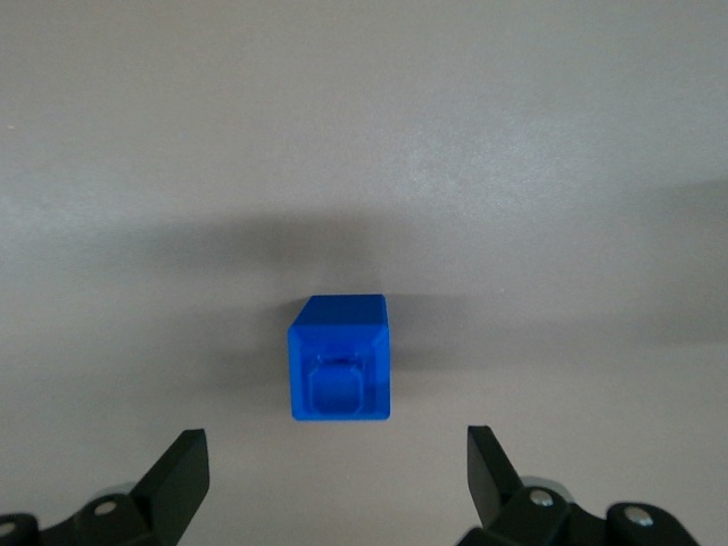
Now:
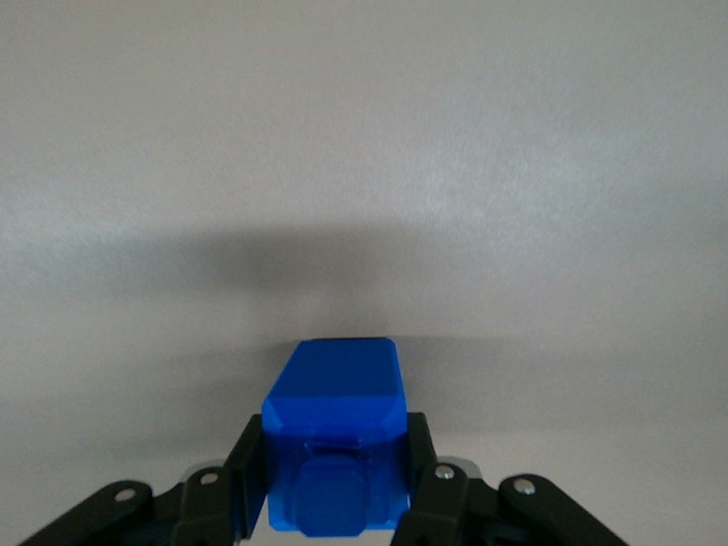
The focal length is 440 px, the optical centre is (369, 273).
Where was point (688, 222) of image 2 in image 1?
[622, 186]
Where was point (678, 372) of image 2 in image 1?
[613, 309]
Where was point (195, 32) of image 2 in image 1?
[222, 30]
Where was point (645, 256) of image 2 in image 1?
[588, 214]
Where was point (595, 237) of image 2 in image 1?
[547, 198]
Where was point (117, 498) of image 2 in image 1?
on the gripper
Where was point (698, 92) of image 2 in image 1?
[631, 80]
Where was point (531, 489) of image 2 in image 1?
on the gripper
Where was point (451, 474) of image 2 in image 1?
on the gripper
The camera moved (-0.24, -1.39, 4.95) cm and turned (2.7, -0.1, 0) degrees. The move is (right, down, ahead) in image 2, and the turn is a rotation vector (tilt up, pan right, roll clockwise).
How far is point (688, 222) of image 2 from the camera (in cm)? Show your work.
Same point in image 1: (622, 186)
Lens distortion: small
Corrected for the turn = (622, 186) rotated by (-2.7, 0.1, 0) degrees = (621, 207)
Parallax in x = 621 - 688 = -67 px
Pixels from centre = 621 - 369 = 252 px
Depth = (focal length × move right - pixels from centre × move ahead) / parallax = (440 × (-0.24) - 252 × 4.95) / (-67) = (-105.6 - 1247.4) / (-67) = -1353 / (-67) = 20.2 cm
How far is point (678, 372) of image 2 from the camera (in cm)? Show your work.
Same point in image 1: (613, 309)
Lens distortion: small
Corrected for the turn = (613, 309) rotated by (-2.7, 0.1, 0) degrees = (615, 330)
Parallax in x = 615 - 678 = -63 px
Pixels from centre = 615 - 369 = 246 px
Depth = (focal length × move right - pixels from centre × move ahead) / parallax = (440 × (-0.24) - 246 × 4.95) / (-63) = (-105.6 - 1217.7) / (-63) = -1323.3 / (-63) = 21.0 cm
